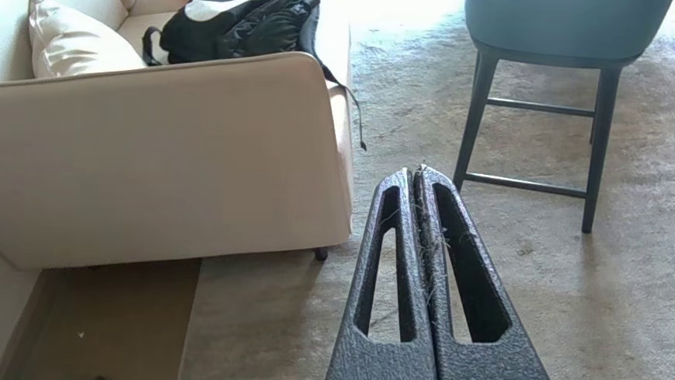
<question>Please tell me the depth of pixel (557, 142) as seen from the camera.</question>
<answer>It's about 1.55 m away.</answer>
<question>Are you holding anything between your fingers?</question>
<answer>No, nothing is held.</answer>
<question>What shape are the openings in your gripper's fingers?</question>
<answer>Long and tapered, narrower toward the tips</answer>
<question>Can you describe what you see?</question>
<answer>My dark gripper fingers point out over a grayish floor, with a beige sofa holding a pillow and a black item on the left and a dark tall-legged chair on the right.</answer>
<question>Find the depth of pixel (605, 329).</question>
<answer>I'd estimate 1.13 m.</answer>
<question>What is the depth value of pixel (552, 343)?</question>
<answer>That's 1.13 m.</answer>
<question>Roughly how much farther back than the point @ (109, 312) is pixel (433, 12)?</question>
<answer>0.79 m more distance.</answer>
